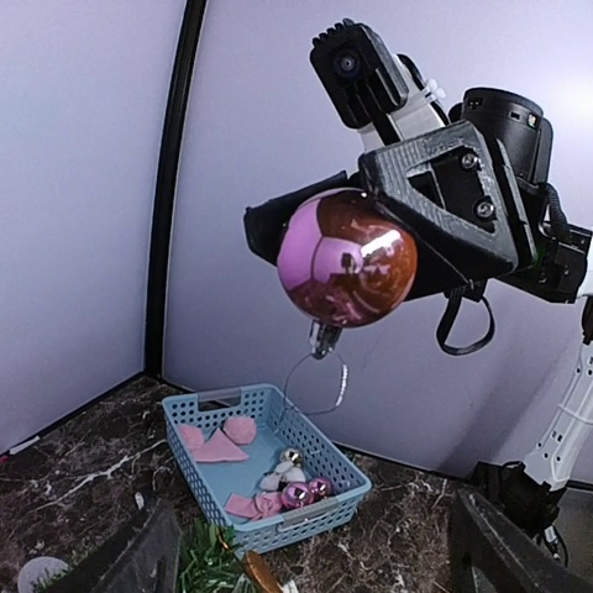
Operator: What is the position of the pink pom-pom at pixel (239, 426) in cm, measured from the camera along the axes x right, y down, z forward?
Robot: -11.1, 21.7, 68.7
